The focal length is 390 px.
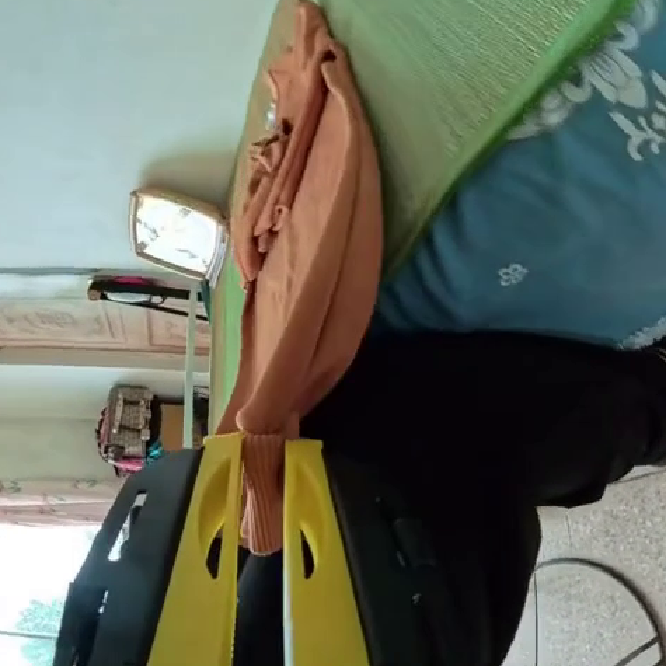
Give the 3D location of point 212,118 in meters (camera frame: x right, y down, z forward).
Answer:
(-0.347, -0.708, 1.172)

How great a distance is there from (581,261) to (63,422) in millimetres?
3768

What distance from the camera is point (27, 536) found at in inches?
98.02

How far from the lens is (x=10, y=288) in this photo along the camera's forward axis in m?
1.60

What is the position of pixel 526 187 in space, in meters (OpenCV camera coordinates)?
(0.123, -0.097, 0.237)

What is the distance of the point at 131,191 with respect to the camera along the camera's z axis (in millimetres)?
1336

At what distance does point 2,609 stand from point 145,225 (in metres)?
3.63

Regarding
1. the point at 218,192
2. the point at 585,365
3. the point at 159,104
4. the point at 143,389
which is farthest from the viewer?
the point at 143,389

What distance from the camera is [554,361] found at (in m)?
0.35

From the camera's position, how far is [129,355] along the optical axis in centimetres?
246.7

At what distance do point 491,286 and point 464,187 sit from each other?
0.315 ft

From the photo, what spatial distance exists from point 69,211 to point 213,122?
0.68m

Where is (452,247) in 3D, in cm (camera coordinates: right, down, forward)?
(8.7, -6.5, 28.9)

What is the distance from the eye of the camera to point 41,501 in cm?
249.8

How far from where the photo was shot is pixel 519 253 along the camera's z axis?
28.5cm

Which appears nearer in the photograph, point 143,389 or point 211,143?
point 211,143

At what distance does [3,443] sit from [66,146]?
295.3cm

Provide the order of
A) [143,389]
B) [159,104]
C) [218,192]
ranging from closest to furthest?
[159,104] → [218,192] → [143,389]

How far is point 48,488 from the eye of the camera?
2560 millimetres

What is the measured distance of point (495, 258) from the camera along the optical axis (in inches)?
11.48

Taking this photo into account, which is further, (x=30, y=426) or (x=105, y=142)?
(x=30, y=426)

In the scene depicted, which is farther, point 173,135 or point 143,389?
point 143,389

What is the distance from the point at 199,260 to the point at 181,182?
0.33 meters
